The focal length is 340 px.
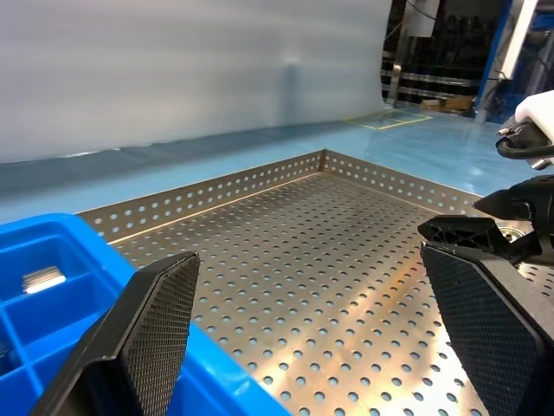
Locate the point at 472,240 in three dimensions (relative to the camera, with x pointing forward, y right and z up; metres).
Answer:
(0.283, 0.162, -0.026)

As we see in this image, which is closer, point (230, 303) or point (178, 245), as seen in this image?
point (230, 303)

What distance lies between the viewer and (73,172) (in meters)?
0.49

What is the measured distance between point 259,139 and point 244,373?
2.037 ft

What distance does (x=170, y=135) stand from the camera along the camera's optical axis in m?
0.66

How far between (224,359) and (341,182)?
410 mm

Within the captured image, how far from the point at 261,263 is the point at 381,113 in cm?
96.2

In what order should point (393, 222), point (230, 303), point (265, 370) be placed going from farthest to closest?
point (393, 222) → point (230, 303) → point (265, 370)

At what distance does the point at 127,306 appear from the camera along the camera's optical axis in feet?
0.23

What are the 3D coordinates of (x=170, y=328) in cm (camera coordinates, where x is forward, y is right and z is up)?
(8.1, -2.5, -2.8)

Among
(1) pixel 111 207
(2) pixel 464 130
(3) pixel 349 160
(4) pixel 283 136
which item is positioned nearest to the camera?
(1) pixel 111 207

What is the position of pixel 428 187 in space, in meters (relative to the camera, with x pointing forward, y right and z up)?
(0.476, 0.210, 0.031)

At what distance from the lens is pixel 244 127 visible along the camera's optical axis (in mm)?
781

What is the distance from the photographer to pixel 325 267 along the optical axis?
0.33 m

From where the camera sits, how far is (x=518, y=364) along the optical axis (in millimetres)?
64

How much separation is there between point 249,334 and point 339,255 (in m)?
0.14

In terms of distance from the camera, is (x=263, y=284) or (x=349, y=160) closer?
(x=263, y=284)

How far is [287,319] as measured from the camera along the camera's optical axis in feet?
0.86

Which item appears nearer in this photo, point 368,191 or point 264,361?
point 264,361

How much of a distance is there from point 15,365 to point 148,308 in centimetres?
18.0

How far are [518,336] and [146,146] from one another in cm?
64.4

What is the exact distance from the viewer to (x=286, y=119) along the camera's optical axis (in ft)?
2.84

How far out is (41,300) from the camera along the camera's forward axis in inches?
8.40
